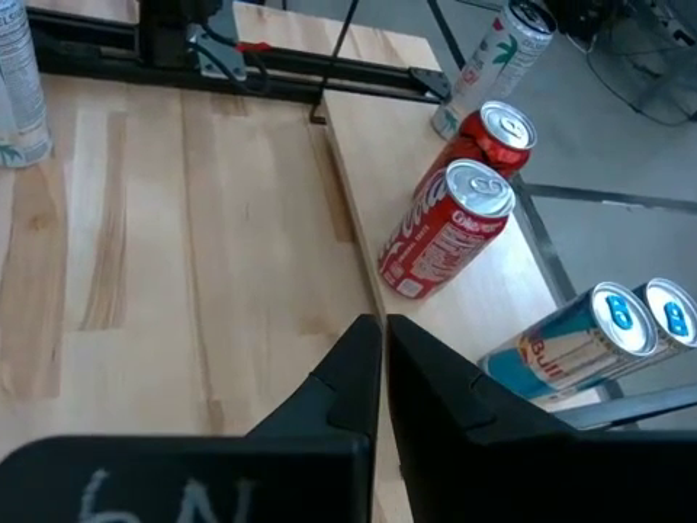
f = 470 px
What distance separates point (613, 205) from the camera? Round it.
2.3 meters
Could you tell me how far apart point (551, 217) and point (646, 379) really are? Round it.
0.7 meters
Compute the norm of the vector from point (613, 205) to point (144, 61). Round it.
2.3 meters
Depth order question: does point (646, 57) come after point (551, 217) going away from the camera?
Yes
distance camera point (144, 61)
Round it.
0.5 meters
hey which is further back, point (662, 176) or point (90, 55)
Point (662, 176)
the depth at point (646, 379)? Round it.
1.7 meters
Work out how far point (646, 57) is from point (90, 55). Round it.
3.7 meters
